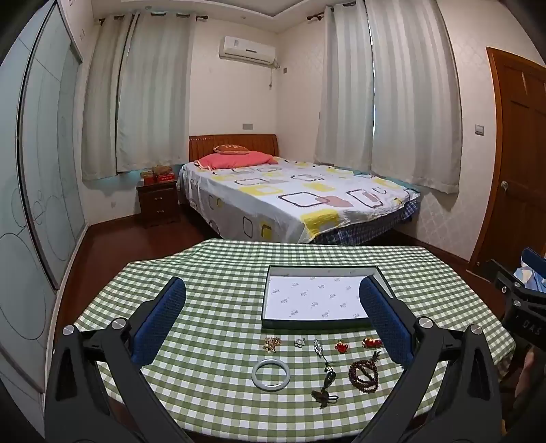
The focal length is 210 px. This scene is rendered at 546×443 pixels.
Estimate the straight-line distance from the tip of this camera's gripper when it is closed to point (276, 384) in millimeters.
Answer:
295

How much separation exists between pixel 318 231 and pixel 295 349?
57.5cm

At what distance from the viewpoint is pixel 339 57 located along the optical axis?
1.730m

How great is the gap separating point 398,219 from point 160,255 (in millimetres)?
1952

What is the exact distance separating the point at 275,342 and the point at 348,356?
153 mm

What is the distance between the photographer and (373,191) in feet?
4.658

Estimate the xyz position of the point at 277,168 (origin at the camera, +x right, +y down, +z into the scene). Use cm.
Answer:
(4.6, -54.1, 218.3)

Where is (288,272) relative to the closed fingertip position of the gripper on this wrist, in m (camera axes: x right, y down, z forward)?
(0.044, 0.116, 0.463)

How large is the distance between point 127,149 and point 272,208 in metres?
1.974

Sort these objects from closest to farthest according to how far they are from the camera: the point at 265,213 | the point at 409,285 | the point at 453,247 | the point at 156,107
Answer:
1. the point at 409,285
2. the point at 265,213
3. the point at 453,247
4. the point at 156,107

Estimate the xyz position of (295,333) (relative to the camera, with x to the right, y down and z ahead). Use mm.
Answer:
(46, 243, 401)

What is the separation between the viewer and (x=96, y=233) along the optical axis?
183.8 centimetres

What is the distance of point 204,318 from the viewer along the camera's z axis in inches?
16.87

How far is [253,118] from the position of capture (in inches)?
111.96

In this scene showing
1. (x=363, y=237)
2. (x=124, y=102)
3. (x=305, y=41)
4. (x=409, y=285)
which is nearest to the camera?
(x=409, y=285)

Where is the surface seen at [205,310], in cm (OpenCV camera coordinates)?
(-16.3, 21.8, 45.6)

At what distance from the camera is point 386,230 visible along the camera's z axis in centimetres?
136.6

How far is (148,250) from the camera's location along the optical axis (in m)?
1.629

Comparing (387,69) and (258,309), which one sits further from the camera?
(387,69)

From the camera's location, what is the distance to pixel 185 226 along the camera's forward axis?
211.7 centimetres

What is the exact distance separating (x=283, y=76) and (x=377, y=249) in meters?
3.013

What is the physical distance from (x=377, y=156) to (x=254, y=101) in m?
1.951

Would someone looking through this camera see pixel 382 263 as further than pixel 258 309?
Yes

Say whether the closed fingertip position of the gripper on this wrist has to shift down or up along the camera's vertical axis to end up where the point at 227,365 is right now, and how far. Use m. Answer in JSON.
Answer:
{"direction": "down", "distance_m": 0.238}

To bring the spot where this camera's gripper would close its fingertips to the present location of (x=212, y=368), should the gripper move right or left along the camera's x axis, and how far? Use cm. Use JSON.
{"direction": "left", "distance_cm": 11.3}

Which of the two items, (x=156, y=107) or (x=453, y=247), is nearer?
(x=453, y=247)

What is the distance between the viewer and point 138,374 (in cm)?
4.3
